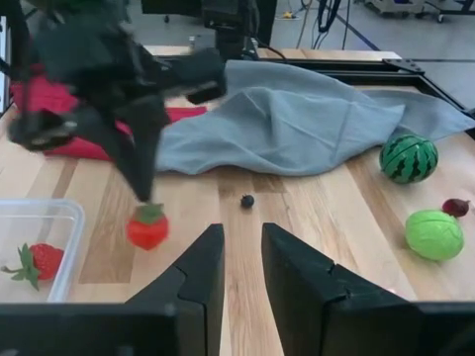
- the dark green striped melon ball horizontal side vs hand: right
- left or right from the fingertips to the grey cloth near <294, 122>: right
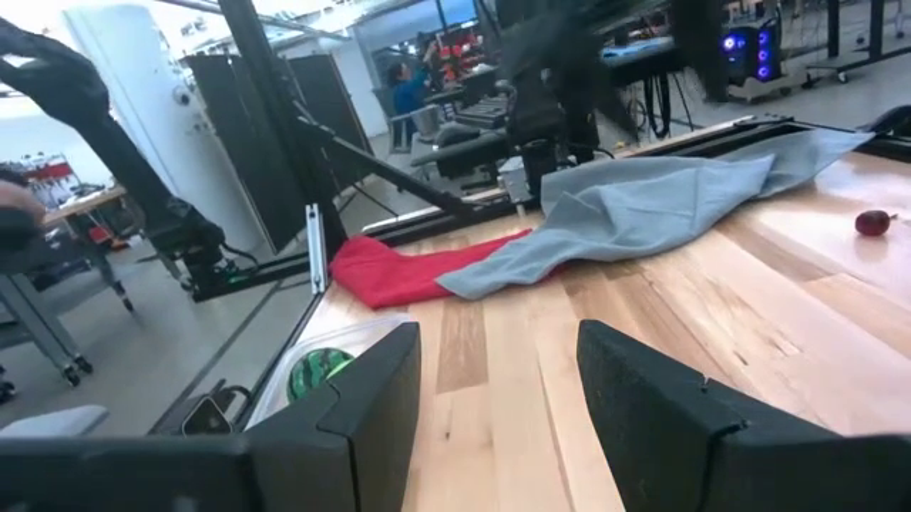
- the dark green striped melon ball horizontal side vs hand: left
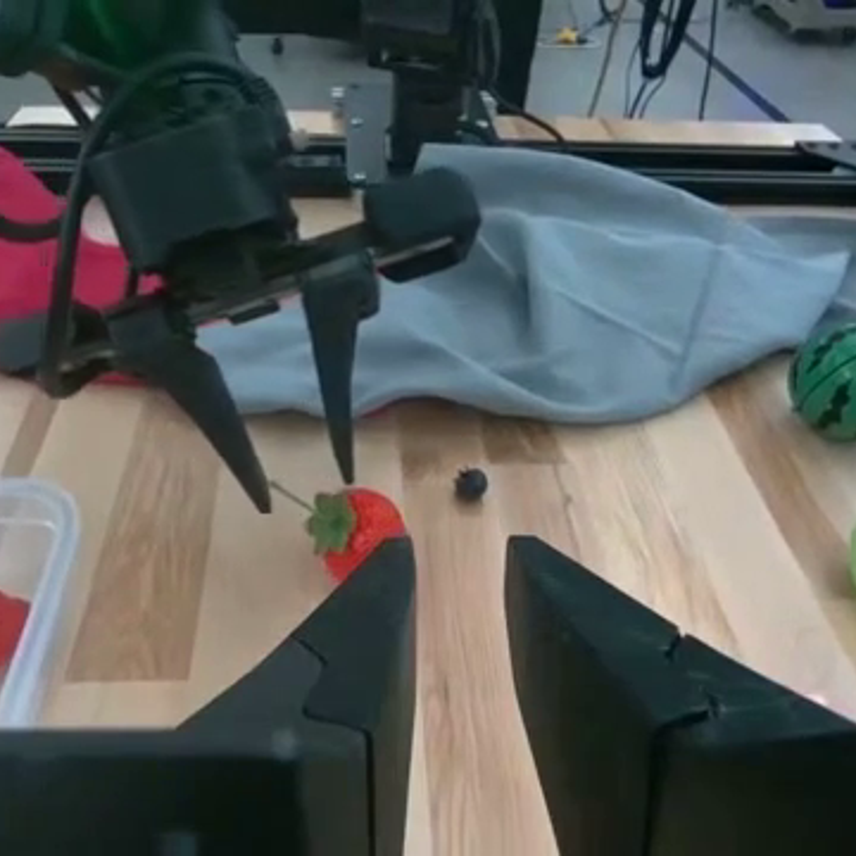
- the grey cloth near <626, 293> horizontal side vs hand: right
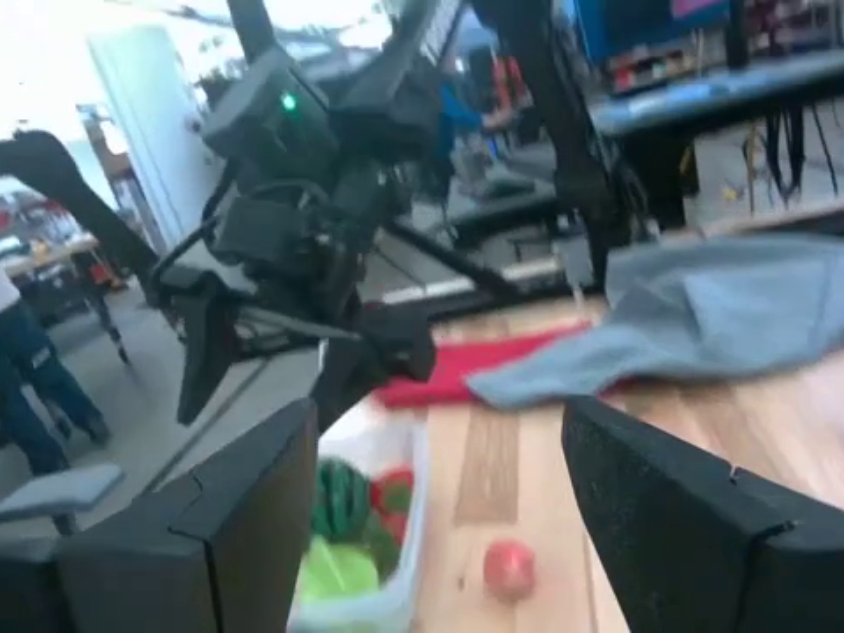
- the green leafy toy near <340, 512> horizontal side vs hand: left
